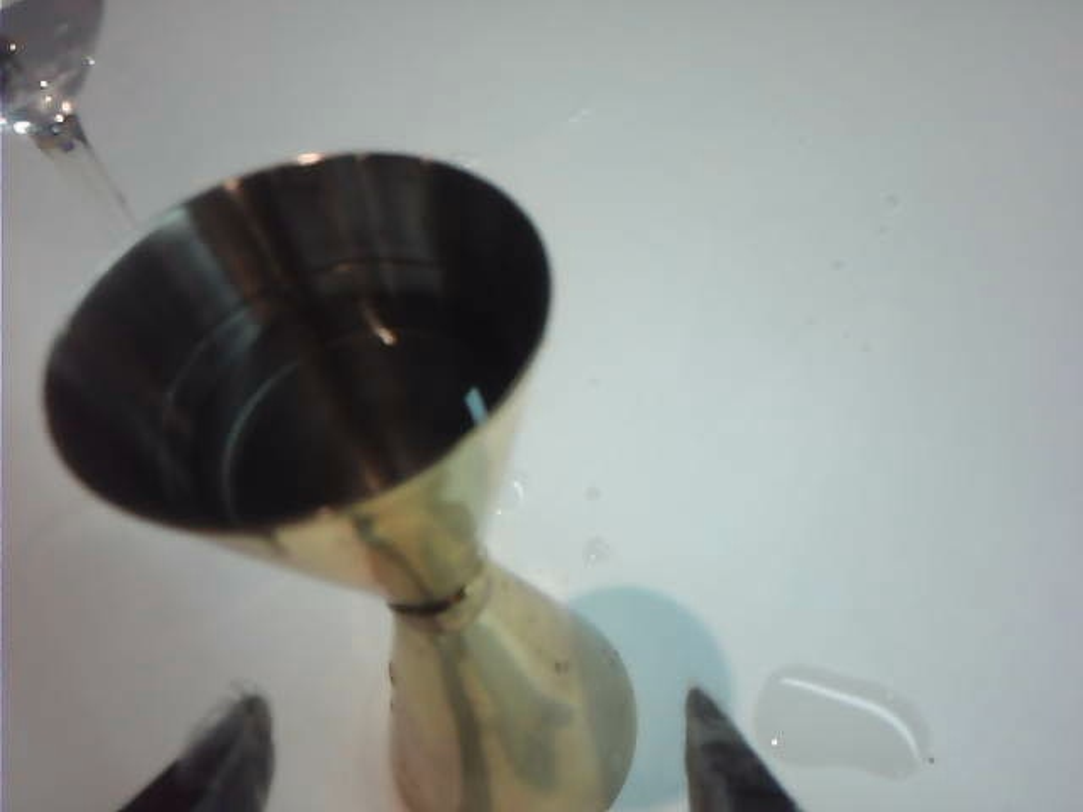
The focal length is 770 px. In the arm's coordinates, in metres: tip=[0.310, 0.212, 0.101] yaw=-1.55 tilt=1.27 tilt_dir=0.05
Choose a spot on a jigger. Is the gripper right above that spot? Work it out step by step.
Jigger: at (340, 459)
Spot straight below the gripper: (479, 702)
Gap right in the image: about -0.014 m
Gap up in the image: about 0.018 m
Image right, in the arm's axes = (cos(yaw), sin(yaw)) = (cos(-1.55), sin(-1.55)) = (0.021, -1.000)
Image up, in the arm's axes = (-sin(yaw), cos(yaw)) = (1.000, 0.021)
Move = gap right * image right + gap up * image up = -0.014 * (0.021, -1.000) + 0.018 * (1.000, 0.021) = (0.018, 0.014) m
Goal = tip + move = (0.310, 0.212) + (0.018, 0.014) = (0.328, 0.226) m
Length of the move = sqrt(0.018^2 + 0.014^2) = 0.023 m
Lined up (within 0.02 m)? 0.023 >= 0.02, so no
